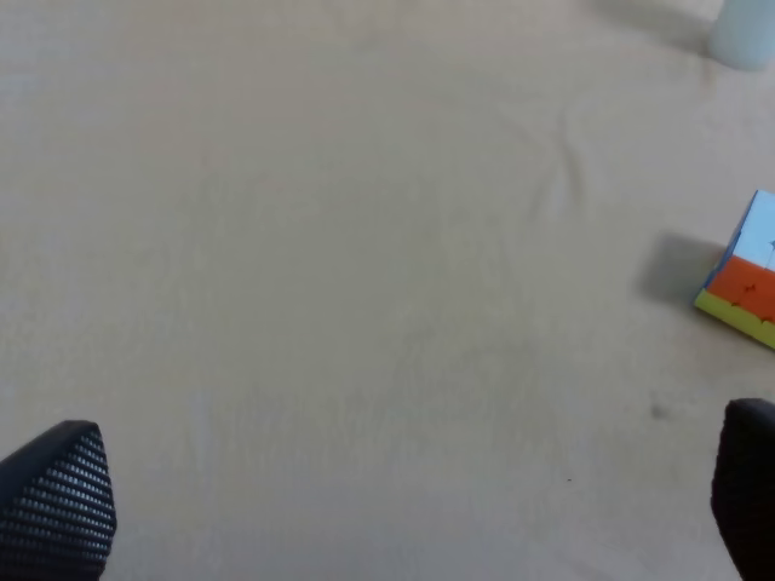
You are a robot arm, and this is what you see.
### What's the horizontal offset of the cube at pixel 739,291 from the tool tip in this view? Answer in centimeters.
Roughly 19 centimeters to the right.

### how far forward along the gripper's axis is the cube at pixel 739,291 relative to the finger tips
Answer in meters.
Estimated 0.27 meters.

